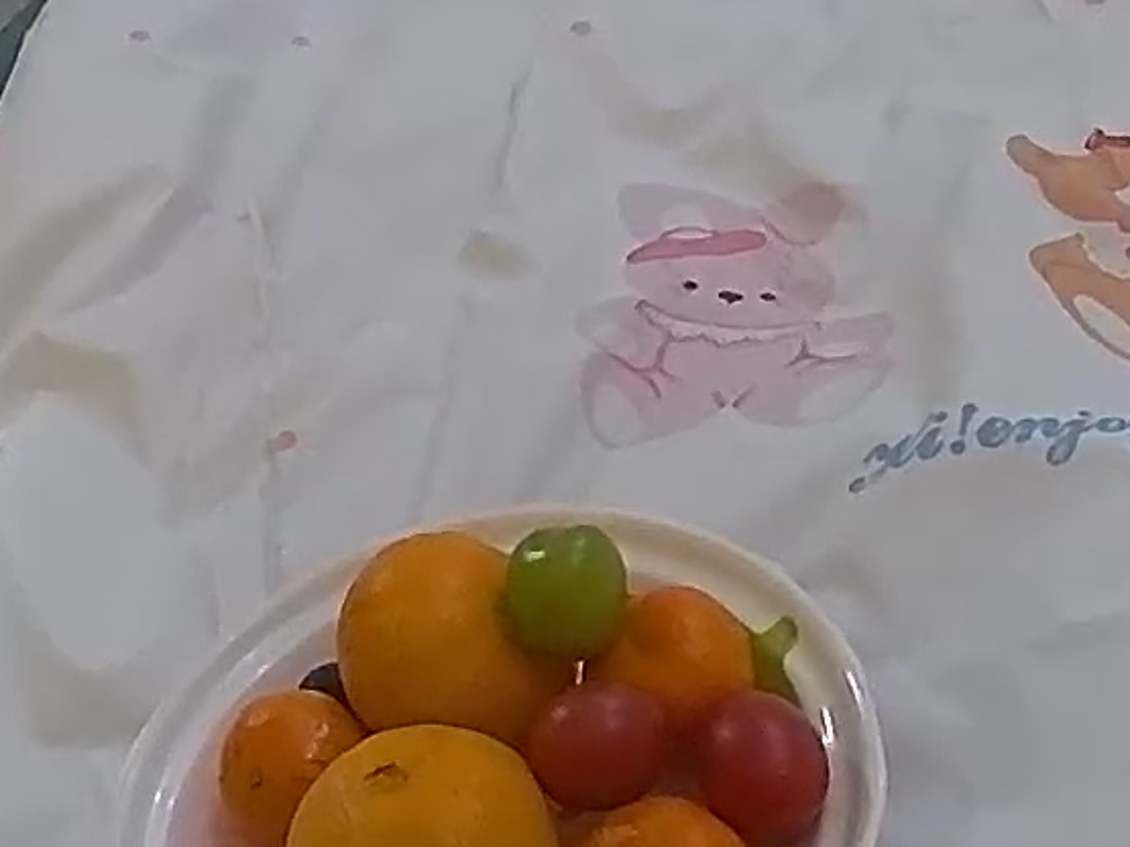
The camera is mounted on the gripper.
Input: Horizontal position check: is the green fruit located at (569, 593) right or left of the red fruit located at (762, 760) in the image?
Output: left
Input: The green fruit located at (569, 593) wider than 1 cm? True or false?
Output: true
Input: In this photo, which way must the red fruit located at (762, 760) travel vertically to reach the green fruit located at (569, 593): up or down?
Output: up
Input: Does the red fruit located at (762, 760) measure under 8 cm across? True or false?
Output: true
